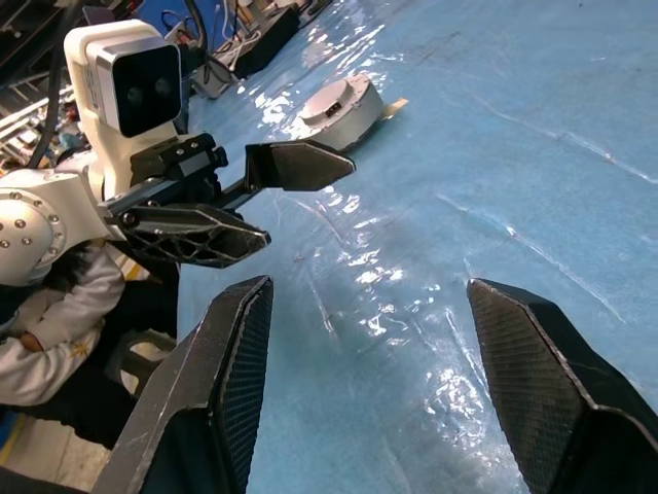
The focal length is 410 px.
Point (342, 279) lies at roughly 27.4 cm from the camera.
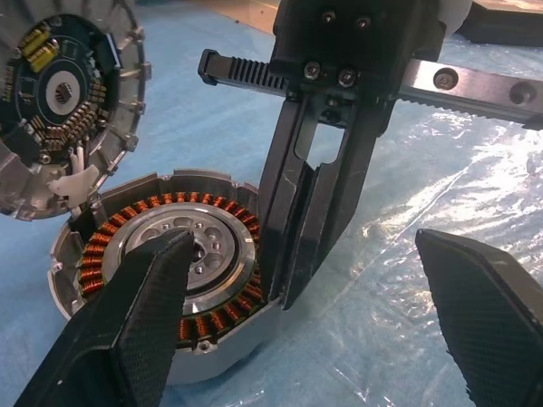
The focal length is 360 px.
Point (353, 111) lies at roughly 11.6 cm from the camera.
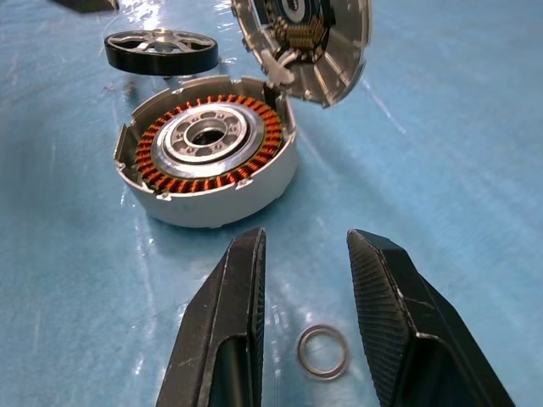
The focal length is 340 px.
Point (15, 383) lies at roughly 14.4 cm from the camera.
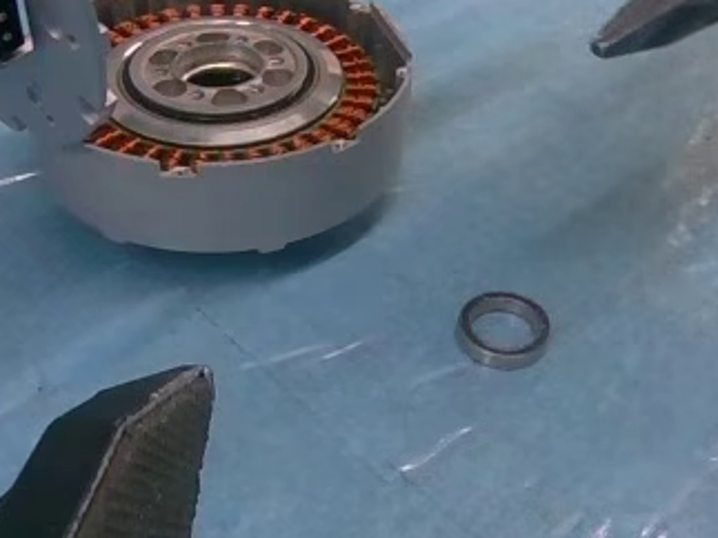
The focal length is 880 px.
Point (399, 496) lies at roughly 16.1 cm from the camera.
